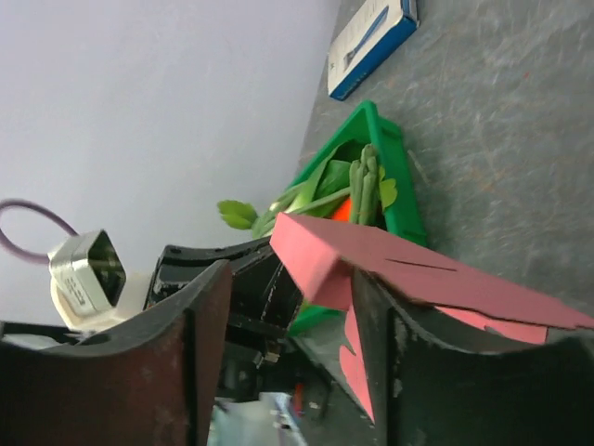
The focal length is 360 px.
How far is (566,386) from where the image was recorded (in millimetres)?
38

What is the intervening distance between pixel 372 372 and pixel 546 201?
278 millimetres

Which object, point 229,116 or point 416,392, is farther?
point 229,116

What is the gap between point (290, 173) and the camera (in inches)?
33.29

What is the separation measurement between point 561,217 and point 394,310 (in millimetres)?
279

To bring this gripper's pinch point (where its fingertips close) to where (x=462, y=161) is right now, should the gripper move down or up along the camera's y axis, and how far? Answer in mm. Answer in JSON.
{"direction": "up", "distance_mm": 86}

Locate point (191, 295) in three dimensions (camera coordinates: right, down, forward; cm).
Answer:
(-3.0, 2.1, 10.5)

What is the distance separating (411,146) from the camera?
471 millimetres

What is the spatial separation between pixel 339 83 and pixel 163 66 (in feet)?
1.156

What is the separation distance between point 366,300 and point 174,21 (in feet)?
2.494

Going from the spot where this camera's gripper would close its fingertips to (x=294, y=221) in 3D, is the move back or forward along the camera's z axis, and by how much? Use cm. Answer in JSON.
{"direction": "forward", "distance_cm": 6.9}

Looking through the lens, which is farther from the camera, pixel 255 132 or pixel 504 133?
pixel 255 132

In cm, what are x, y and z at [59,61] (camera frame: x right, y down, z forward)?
(-42.3, -29.0, 64.5)

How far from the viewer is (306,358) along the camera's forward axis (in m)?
0.587

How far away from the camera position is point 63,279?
0.690 ft

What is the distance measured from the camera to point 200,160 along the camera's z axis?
0.768 metres

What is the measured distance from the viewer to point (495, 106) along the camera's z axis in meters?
0.370

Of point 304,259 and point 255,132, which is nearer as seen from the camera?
point 304,259

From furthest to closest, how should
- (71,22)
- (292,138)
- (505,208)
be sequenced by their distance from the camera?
1. (292,138)
2. (71,22)
3. (505,208)

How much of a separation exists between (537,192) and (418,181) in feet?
0.489

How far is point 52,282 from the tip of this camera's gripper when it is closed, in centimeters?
15.5

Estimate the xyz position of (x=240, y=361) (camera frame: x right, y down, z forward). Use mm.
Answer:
(-40, 102, 267)

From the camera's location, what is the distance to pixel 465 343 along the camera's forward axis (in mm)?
68

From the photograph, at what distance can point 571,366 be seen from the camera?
1.47 inches

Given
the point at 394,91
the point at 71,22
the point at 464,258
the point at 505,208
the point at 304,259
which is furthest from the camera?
the point at 71,22

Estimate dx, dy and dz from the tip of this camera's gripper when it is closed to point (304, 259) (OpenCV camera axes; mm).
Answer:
(7, 0, 30)

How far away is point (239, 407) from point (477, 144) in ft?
2.319
